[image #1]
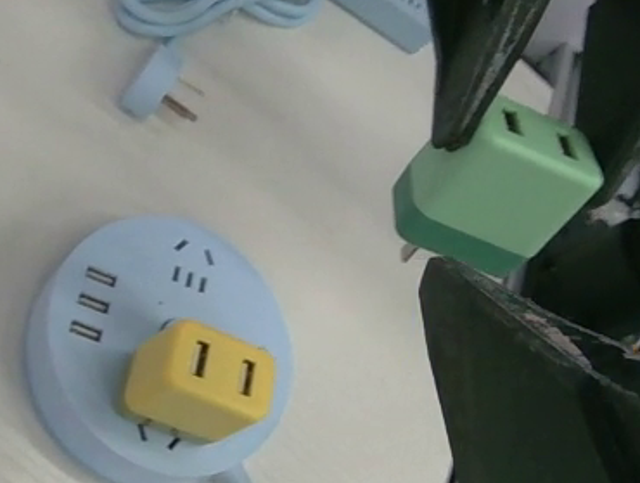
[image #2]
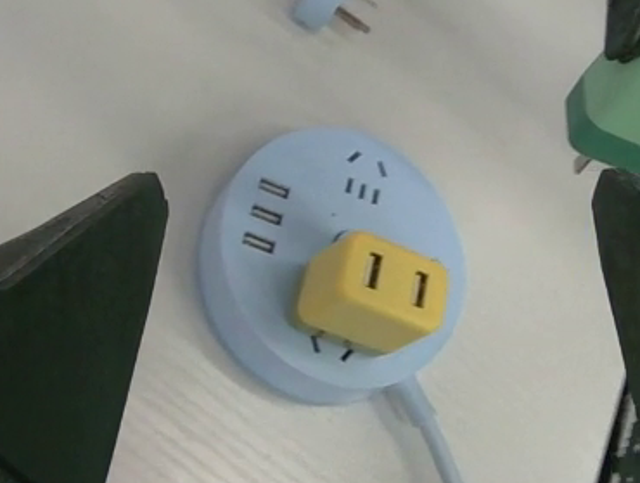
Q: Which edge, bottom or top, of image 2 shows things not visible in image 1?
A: Bottom.
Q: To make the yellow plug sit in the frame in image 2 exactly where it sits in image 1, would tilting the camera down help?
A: No.
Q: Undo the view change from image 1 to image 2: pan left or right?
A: Right.
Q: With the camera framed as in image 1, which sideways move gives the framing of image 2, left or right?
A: Left.
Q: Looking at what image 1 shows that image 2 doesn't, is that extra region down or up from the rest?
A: Up.
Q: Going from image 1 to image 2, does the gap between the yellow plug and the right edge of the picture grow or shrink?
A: Shrink.
